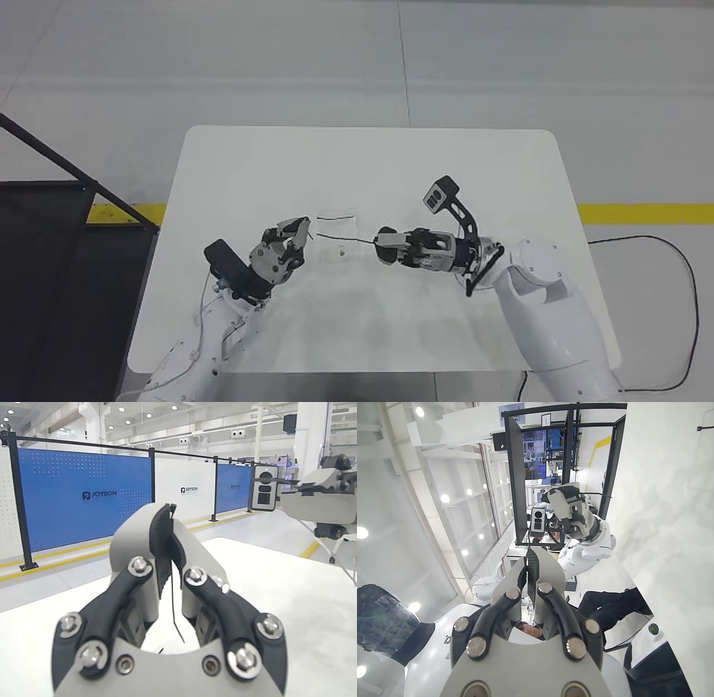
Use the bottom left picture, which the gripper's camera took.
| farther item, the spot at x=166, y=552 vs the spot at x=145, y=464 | the spot at x=145, y=464 |
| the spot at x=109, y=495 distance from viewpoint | 2.19 m |
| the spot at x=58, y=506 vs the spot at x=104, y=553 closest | the spot at x=58, y=506 |
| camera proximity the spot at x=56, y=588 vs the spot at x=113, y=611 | the spot at x=113, y=611 |
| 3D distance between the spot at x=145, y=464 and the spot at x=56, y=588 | 1.65 m |
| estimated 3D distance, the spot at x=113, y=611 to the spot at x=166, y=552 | 0.05 m |
